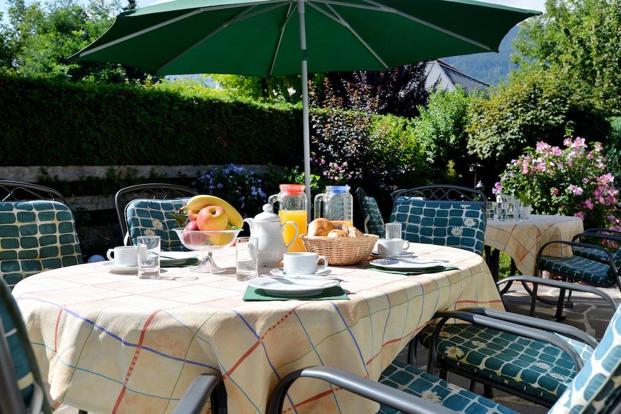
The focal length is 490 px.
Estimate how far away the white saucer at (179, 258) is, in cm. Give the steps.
Edges: (159, 258), (197, 258)
Actual span ≈ 14.3 cm
Span in the image = 197 - 159 = 38 px
Distance from the camera = focal length × actual span / span in the image = 490 × 14.3 / 38 = 184.4 cm
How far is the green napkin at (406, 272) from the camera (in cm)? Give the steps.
Edges: (366, 268), (458, 269)
Actual span ≈ 30.1 cm
Span in the image = √((458 - 366)² + (269 - 268)²) = 92 px
Distance from the camera = focal length × actual span / span in the image = 490 × 30.1 / 92 = 160.3 cm
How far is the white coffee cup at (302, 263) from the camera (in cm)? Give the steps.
Edges: (283, 264), (328, 263)
Actual span ≈ 13.7 cm
Span in the image = √((328 - 283)² + (264 - 263)²) = 45 px
Distance from the camera = focal length × actual span / span in the image = 490 × 13.7 / 45 = 149.2 cm
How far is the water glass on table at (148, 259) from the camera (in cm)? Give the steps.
Edges: (148, 235), (148, 278)
Actual span ≈ 13.6 cm
Span in the image = 278 - 235 = 43 px
Distance from the camera = focal length × actual span / span in the image = 490 × 13.6 / 43 = 155.0 cm
